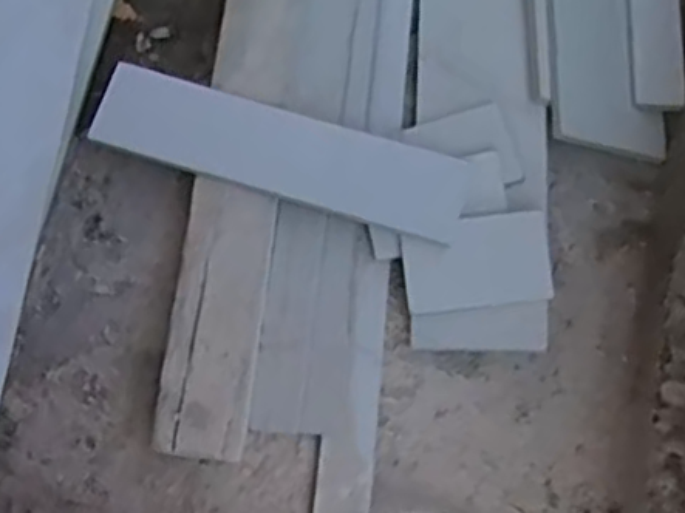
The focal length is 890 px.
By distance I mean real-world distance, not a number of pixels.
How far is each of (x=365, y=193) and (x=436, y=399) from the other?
0.144m

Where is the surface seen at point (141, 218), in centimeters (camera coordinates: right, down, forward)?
(-13.9, -2.6, 61.6)

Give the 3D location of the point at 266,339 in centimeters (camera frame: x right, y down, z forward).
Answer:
(-5.0, 5.4, 58.2)

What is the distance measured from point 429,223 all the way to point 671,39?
0.752 feet

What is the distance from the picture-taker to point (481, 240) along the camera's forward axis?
573mm

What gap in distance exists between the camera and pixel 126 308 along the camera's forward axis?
1.958ft

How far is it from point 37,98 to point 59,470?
9.63 inches

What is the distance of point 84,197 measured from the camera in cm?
61.6

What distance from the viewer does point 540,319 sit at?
0.570 metres

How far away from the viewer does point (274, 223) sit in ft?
1.950

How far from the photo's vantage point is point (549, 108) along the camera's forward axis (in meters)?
0.608

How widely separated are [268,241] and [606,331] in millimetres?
239

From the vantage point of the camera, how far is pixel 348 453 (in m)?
0.569

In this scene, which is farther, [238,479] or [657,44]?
[657,44]

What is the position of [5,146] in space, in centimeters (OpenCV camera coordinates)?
(-22.0, -7.2, 57.9)

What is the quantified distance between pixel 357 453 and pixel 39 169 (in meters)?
0.282

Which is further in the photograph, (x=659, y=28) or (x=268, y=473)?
(x=659, y=28)

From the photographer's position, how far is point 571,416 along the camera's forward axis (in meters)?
0.592

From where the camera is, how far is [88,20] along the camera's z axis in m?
0.626

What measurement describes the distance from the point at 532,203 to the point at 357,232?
0.118 m

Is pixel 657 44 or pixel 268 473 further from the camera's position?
pixel 657 44
